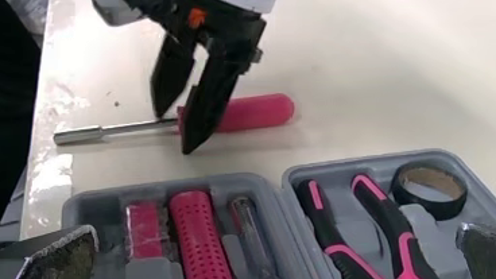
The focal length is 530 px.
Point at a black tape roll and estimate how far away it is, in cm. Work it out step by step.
Location: (422, 173)
Opposite edges: (395, 174), (464, 204)
Span in pixels = sqrt((464 - 395)**2 + (204 - 174)**2) = 75 px
Real span ~ 4.2 cm
Depth = focal length * real span / span in pixels = 530 * 4.2 / 75 = 29.7 cm
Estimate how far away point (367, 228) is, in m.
0.288
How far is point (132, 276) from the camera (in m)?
0.261
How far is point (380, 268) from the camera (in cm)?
27.0
